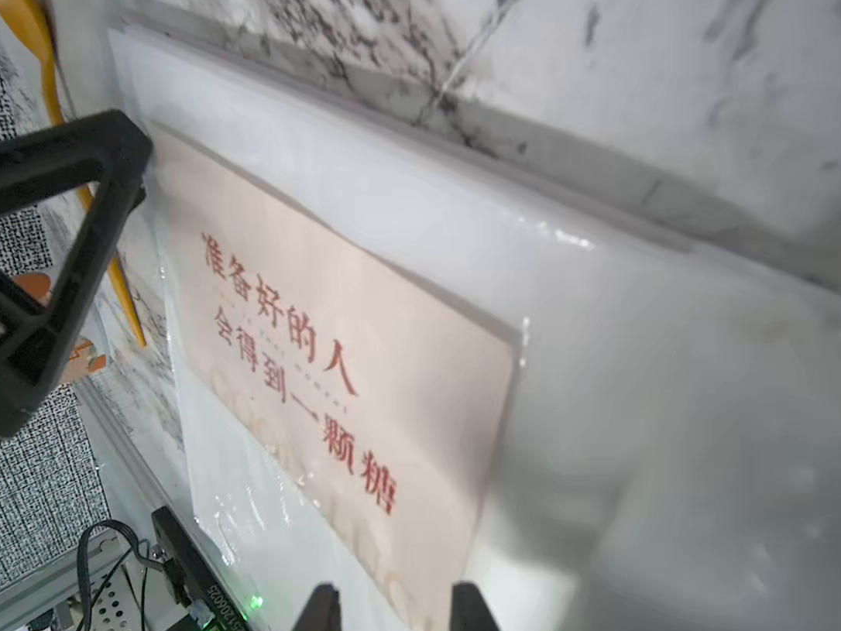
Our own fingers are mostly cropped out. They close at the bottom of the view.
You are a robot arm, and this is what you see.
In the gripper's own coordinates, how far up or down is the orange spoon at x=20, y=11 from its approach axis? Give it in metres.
0.101 m up

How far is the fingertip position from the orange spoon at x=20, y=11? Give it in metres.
0.275 m

